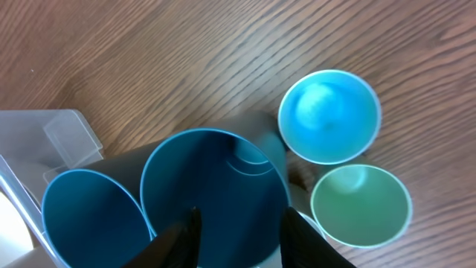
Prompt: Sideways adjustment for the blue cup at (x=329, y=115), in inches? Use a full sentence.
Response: The lateral offset of the blue cup at (x=329, y=115) from the gripper fingertips is 4.1 in to the right.

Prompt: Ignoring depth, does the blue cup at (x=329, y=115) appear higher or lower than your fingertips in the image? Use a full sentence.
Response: The blue cup at (x=329, y=115) is higher in the image.

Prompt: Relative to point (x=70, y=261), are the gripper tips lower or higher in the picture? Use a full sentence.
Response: The gripper tips are higher in the picture.

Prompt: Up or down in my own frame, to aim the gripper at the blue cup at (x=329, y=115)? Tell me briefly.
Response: It's down.

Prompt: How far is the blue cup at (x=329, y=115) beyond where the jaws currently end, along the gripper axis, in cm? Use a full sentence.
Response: The approach-axis offset between the TCP and the blue cup at (x=329, y=115) is 18.1 cm.

